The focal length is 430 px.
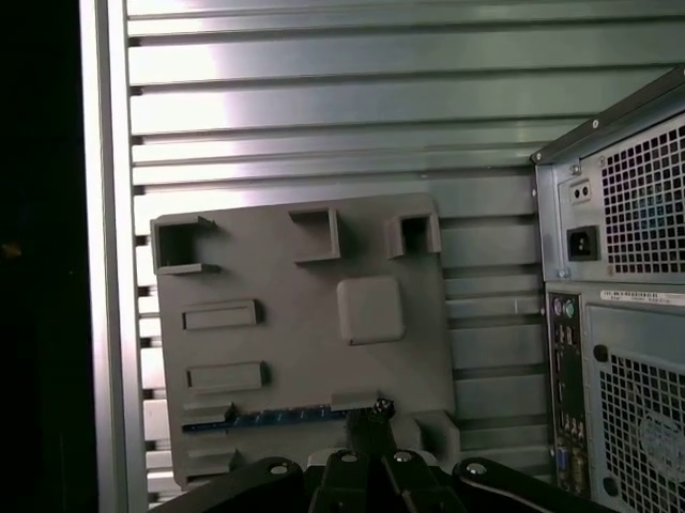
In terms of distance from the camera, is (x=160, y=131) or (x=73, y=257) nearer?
(x=160, y=131)

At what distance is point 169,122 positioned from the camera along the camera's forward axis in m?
0.332

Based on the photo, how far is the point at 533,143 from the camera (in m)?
0.336

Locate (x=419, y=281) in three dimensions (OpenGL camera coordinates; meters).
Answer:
(0.060, -0.015, -0.326)

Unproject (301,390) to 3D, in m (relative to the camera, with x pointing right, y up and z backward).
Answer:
(-0.030, -0.097, -0.320)

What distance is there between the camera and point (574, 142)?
0.274m

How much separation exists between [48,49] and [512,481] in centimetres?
144.6

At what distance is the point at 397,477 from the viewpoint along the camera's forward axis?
0.347 feet

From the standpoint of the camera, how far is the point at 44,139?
110.7cm

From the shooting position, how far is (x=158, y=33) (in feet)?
1.096

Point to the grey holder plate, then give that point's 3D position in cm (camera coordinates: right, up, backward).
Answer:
(301, 354), at (-3.0, -7.0, -32.0)

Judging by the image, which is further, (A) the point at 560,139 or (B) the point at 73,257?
(B) the point at 73,257

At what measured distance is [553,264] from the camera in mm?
323

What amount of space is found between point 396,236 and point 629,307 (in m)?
0.140

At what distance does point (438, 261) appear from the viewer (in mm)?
327

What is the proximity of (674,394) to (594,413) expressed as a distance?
71 millimetres

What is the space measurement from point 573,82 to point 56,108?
124.6 centimetres

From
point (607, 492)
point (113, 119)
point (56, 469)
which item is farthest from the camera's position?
point (56, 469)
